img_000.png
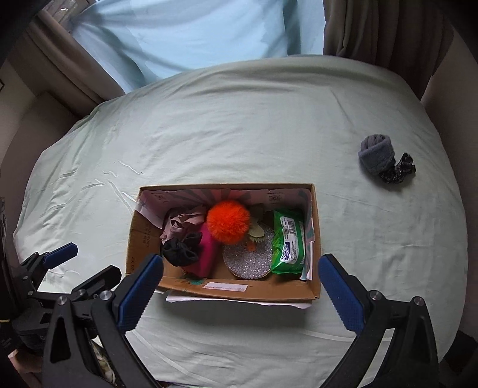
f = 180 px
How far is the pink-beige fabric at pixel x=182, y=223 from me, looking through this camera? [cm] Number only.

30.7

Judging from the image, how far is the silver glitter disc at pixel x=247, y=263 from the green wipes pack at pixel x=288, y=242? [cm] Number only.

8.0

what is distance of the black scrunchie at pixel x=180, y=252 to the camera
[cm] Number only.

27.5

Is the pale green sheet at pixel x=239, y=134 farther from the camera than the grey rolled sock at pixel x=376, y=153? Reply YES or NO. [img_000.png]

YES

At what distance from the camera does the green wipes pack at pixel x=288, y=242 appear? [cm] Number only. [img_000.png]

26.4

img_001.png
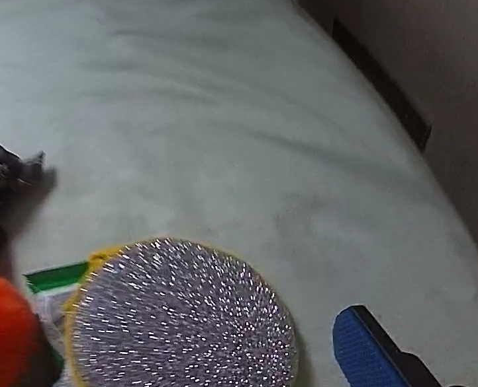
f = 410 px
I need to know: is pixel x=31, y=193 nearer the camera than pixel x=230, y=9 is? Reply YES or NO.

YES

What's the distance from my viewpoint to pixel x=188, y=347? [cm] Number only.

14.9

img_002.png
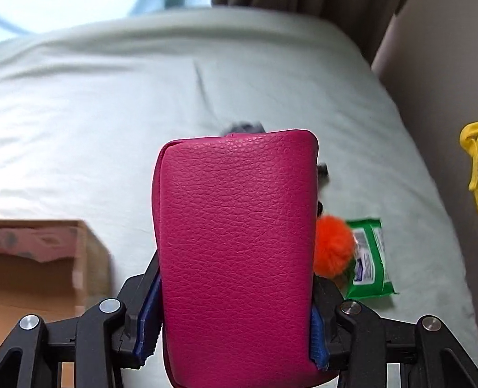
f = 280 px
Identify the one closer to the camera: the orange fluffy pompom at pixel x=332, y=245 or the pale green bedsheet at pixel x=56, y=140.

orange fluffy pompom

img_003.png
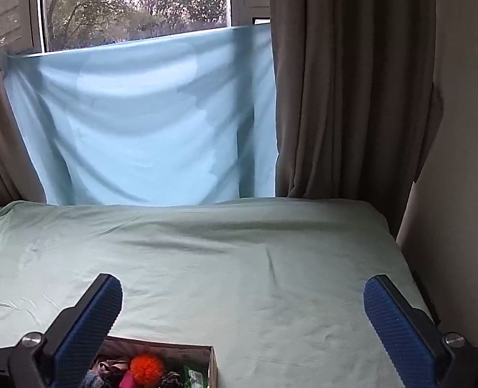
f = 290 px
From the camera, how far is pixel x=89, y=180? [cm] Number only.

118.6

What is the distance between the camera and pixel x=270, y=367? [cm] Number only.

50.6

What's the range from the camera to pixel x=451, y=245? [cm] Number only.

67.6

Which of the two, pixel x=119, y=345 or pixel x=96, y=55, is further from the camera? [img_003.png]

pixel x=96, y=55

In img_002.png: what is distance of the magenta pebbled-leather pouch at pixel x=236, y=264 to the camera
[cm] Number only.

8.6

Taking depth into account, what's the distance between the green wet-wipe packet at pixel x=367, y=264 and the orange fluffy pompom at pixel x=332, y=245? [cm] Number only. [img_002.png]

6.3

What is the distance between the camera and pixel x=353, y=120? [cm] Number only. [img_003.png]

85.0

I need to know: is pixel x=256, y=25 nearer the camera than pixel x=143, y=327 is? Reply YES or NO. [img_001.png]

NO

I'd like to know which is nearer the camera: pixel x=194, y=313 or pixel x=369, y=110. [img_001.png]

pixel x=194, y=313

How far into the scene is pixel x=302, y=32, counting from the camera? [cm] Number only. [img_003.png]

68.7

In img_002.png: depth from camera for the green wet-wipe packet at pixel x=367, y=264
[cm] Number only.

29.4

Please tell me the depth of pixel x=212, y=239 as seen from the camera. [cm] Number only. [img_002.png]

8.8

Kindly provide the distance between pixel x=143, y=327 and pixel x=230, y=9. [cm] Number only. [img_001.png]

27.2

